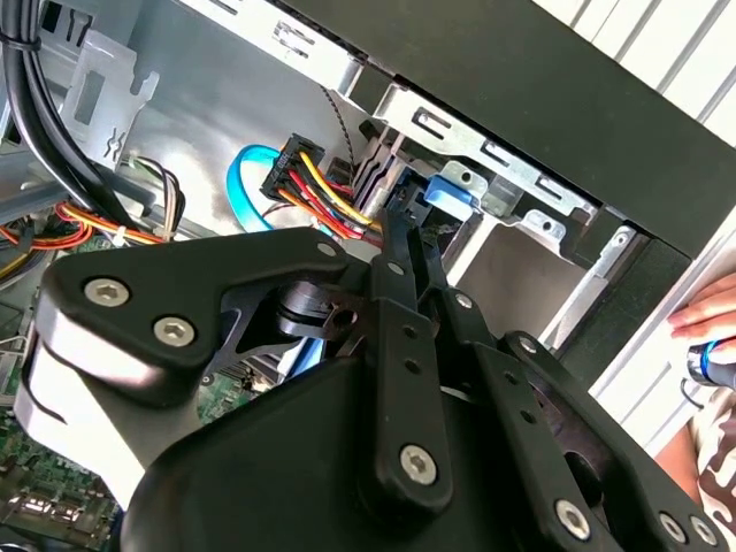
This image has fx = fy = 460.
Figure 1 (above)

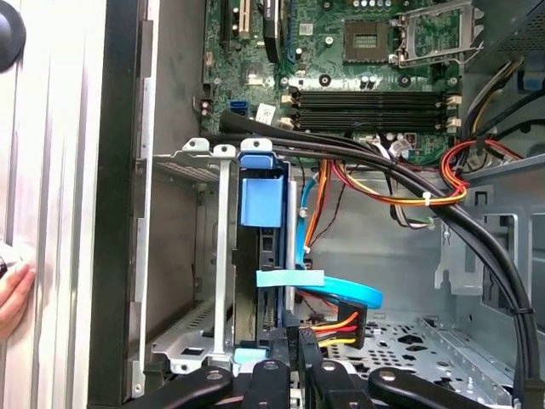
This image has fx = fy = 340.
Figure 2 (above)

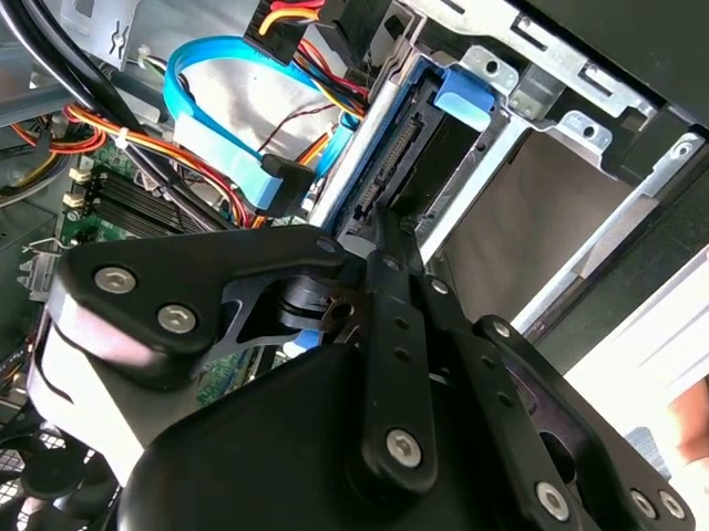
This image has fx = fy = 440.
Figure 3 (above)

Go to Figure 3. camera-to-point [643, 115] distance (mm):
119
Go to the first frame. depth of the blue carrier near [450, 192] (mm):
155
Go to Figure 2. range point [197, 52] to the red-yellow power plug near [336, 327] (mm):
276
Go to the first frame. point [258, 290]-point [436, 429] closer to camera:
point [436, 429]
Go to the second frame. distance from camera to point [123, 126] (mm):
175
